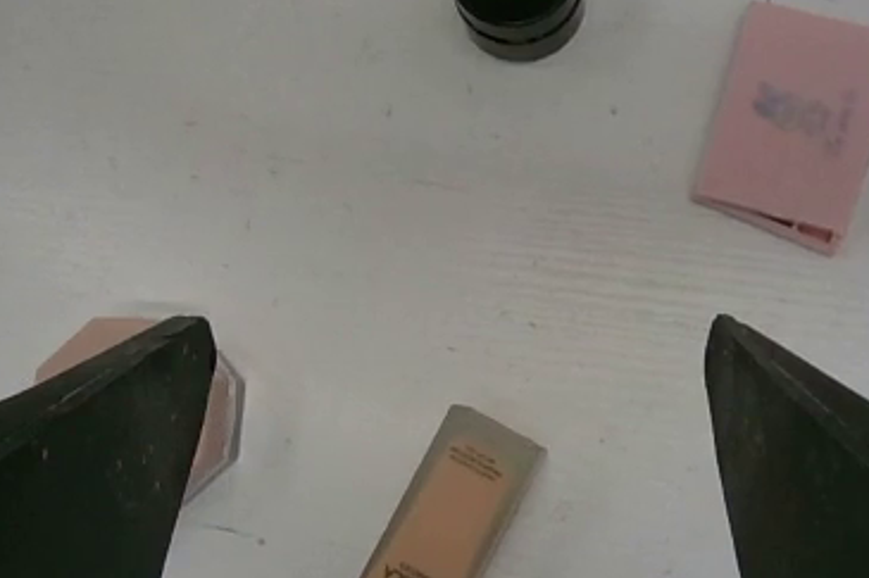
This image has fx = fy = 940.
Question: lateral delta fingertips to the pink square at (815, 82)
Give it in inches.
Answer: Compared with the fingertips, the pink square at (815, 82) sits off to the side by 4.5 inches to the right.

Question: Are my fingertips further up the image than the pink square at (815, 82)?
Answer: No.

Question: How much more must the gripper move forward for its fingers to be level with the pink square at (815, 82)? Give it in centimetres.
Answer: Measured along the approach axis, the fingertips are short of the pink square at (815, 82) by 16.3 centimetres.

